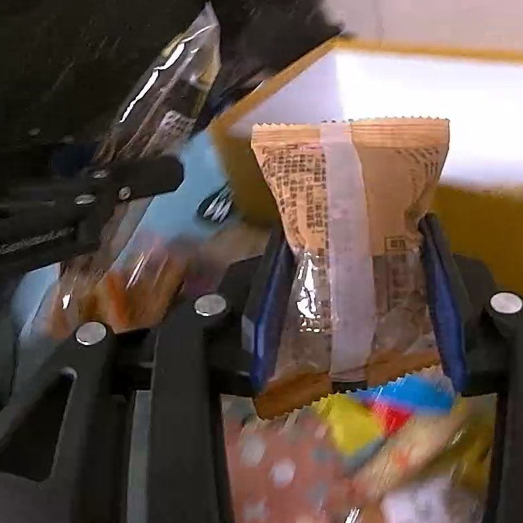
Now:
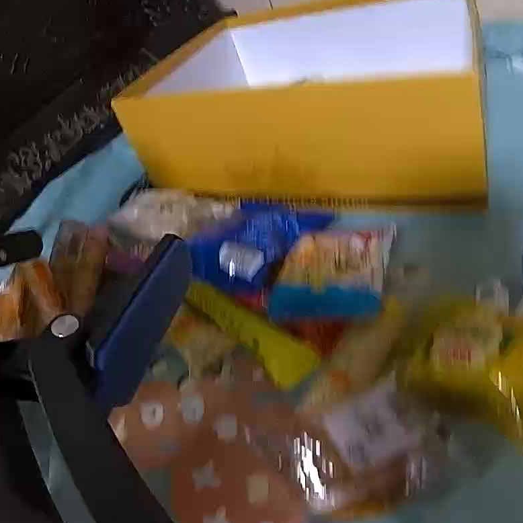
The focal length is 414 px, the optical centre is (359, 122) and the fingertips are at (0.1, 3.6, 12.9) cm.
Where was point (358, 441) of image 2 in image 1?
out of view
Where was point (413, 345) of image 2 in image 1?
[471, 443]
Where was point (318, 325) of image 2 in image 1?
[389, 405]
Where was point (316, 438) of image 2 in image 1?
[369, 509]
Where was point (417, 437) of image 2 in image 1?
out of view
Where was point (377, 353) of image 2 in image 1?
[438, 446]
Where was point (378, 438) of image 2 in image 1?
[425, 522]
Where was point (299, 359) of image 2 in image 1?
[364, 430]
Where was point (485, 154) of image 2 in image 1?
out of view
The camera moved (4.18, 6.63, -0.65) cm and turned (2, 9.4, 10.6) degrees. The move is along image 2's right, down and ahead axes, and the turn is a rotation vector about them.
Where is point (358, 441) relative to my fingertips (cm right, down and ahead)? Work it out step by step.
Match in image 1: out of view, so can't triangulate
Depth ~ 14.1 cm
Right of the camera ~ 0.0 cm
Down from the camera ~ 13.9 cm
From the fingertips = (right, down, depth) - fingertips = (0.0, 13.9, 14.1) - (0.1, 3.6, 12.9) = (-0.1, 10.3, 1.2) cm
Would the fingertips close on that exact spot? no
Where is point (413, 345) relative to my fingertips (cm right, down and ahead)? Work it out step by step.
Match in image 1: (471, 443)
Lens distortion: too large to triangulate
Depth ~ 19.6 cm
Right of the camera ~ 2.8 cm
Down from the camera ~ 11.9 cm
From the fingertips = (right, down, depth) - fingertips = (2.8, 11.9, 19.6) - (0.1, 3.6, 12.9) = (2.7, 8.3, 6.7) cm
Would the fingertips close on that exact spot? no
